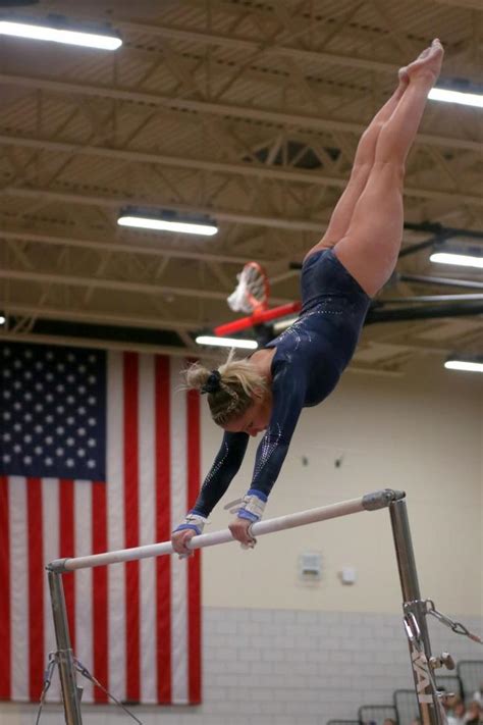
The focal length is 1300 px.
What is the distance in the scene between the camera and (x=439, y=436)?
19.3 metres

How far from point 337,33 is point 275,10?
691mm

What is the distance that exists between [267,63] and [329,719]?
30.1 ft

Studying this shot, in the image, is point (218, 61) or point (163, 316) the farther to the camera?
point (163, 316)

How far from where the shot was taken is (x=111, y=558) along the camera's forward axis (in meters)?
5.49

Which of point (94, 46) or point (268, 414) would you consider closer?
point (268, 414)

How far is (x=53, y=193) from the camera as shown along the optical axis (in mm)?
13477

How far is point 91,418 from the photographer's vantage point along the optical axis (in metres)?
17.3

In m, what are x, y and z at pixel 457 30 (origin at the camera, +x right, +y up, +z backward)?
(2.06, 3.18, -12.44)

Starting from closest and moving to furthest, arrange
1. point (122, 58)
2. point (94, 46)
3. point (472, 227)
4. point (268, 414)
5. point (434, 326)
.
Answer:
1. point (268, 414)
2. point (94, 46)
3. point (122, 58)
4. point (472, 227)
5. point (434, 326)

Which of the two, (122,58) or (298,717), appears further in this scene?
(298,717)

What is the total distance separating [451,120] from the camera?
45.1 ft

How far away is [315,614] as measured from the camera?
17.8 meters

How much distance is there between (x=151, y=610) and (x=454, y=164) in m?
6.85

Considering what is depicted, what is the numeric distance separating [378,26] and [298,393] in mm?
7954

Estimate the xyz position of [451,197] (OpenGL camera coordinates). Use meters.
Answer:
(2.23, 1.75, -13.77)

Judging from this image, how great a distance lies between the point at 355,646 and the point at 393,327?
14.7ft

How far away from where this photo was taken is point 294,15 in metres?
11.4

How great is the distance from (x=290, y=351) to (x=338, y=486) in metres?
13.5

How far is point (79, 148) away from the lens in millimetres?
12367

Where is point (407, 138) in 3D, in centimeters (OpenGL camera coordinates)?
(69, 94, -545)

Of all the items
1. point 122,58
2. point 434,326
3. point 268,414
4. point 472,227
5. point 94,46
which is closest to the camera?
point 268,414

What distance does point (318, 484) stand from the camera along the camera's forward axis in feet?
59.8
